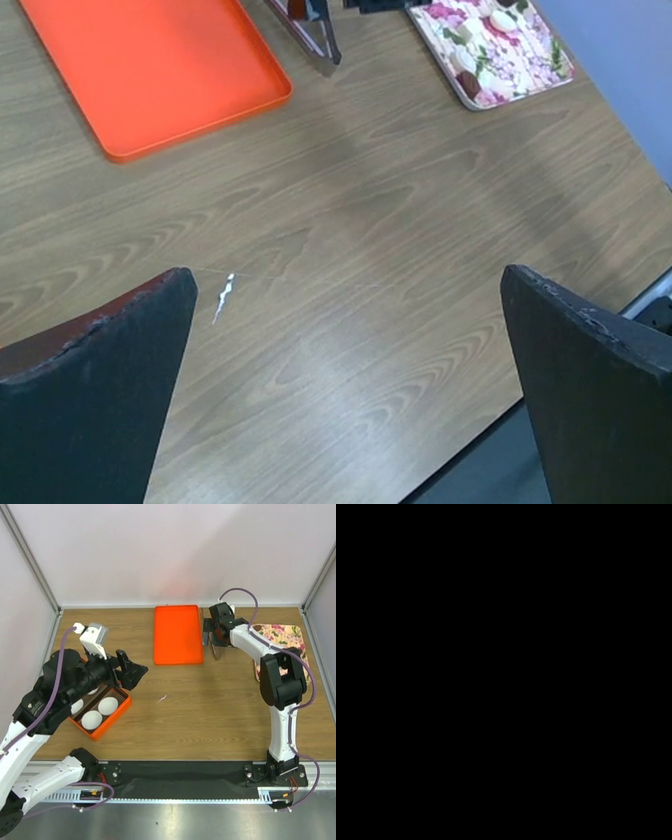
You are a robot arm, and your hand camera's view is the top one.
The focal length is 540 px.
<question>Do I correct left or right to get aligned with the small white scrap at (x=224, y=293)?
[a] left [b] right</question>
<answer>a</answer>
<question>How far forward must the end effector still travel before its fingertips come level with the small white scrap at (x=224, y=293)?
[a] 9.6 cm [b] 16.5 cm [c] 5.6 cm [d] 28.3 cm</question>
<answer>b</answer>
